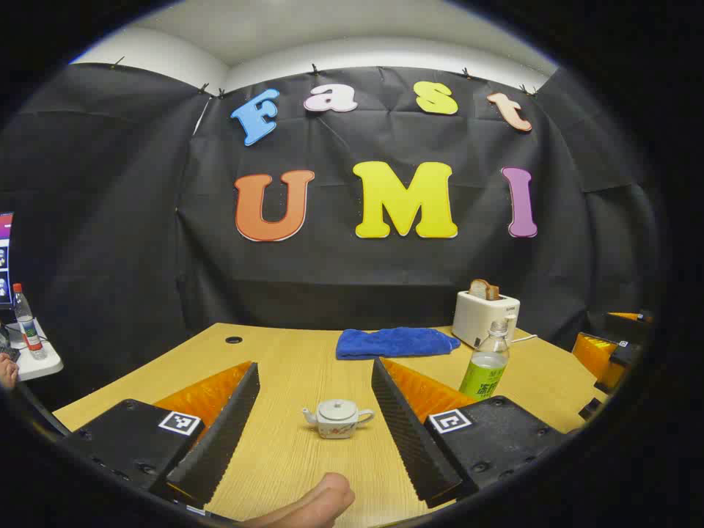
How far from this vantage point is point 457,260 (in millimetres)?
709

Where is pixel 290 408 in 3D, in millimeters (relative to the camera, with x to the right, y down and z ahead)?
(-96, 283, 323)

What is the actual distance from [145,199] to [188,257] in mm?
319

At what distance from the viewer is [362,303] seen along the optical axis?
730 millimetres

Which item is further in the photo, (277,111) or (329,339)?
(277,111)

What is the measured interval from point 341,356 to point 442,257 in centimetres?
45.9

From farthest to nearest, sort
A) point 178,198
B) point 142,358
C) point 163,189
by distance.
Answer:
point 178,198 > point 163,189 > point 142,358

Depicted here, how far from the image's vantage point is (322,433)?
0.799 feet

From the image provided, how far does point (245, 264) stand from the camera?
2.447 ft

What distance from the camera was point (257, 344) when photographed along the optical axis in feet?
1.939

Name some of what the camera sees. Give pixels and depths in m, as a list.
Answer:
- teapot (337, 419): 0.235 m

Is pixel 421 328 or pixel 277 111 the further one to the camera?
pixel 277 111

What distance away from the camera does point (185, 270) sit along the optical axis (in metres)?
0.735

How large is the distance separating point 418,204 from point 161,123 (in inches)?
43.92

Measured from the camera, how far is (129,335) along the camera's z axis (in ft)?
1.606

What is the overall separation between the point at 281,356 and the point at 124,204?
79.0cm

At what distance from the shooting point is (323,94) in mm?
758

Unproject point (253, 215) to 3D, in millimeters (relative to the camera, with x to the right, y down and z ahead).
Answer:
(-345, -201, 763)
